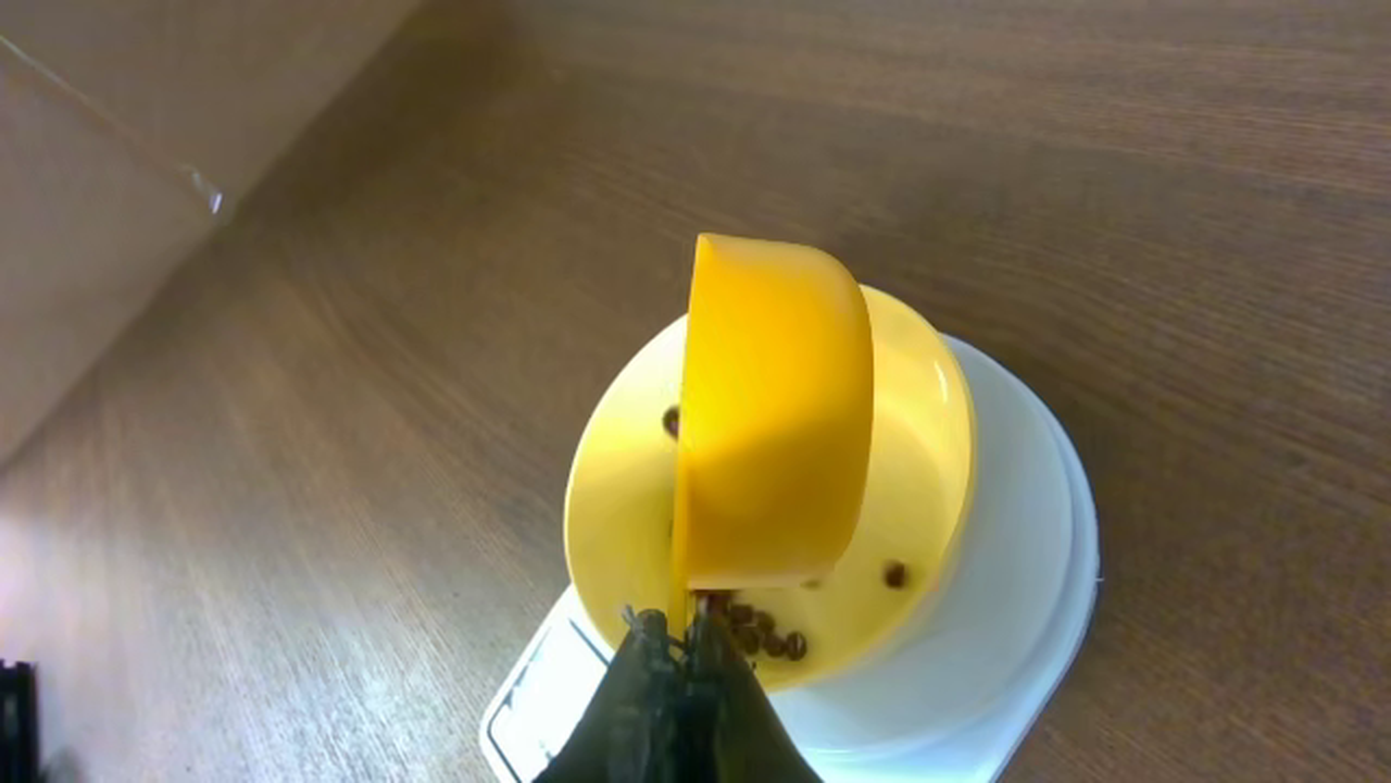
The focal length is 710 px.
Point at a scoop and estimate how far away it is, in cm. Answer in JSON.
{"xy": [779, 346], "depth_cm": 10.3}
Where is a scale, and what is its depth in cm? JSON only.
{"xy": [924, 716], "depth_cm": 18.3}
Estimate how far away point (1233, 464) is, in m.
0.210
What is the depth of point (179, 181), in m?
0.730
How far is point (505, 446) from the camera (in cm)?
36.7
